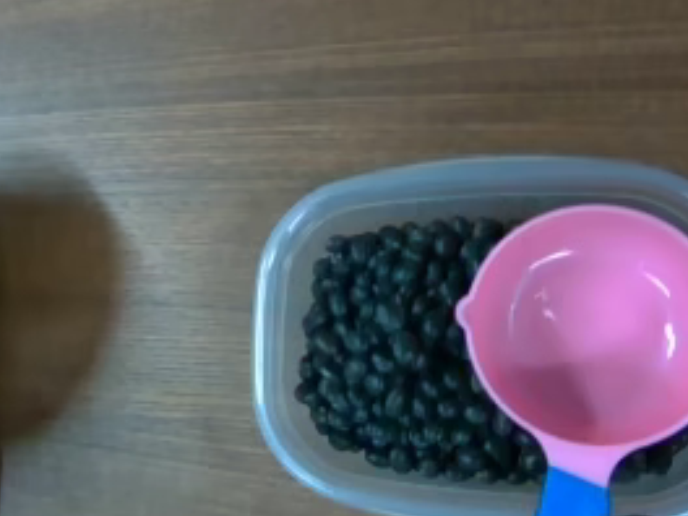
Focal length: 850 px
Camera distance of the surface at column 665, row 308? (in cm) 28.2
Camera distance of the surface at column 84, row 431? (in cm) 39.9
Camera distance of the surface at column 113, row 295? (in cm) 40.5
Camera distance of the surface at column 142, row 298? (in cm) 40.2
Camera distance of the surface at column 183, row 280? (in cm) 39.8
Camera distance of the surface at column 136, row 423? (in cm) 39.4
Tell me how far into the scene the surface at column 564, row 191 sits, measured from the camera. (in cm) 29.3
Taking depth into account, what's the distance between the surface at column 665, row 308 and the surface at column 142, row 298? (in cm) 23.0
